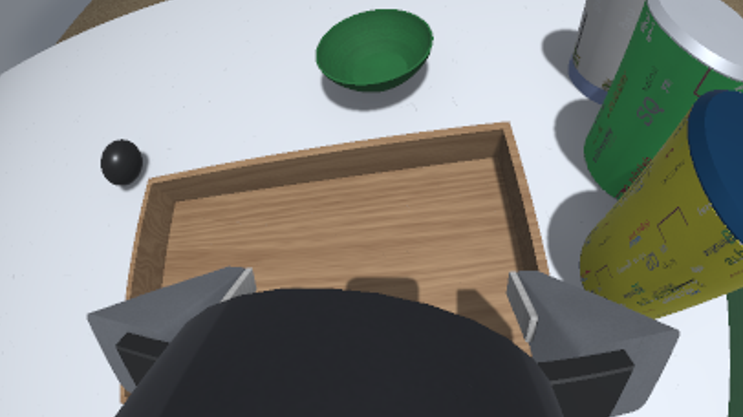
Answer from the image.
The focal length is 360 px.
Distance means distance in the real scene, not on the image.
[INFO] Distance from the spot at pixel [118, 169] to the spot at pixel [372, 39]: 23.4 centimeters
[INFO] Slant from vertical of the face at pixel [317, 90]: 90°
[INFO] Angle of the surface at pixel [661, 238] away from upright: 0°
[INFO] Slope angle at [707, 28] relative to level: 0°
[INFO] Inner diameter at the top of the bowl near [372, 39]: 8.2 centimeters
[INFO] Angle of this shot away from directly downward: 27°
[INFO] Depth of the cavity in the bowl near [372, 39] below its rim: 2.8 centimeters
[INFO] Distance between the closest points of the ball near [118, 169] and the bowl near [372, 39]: 17.1 centimeters
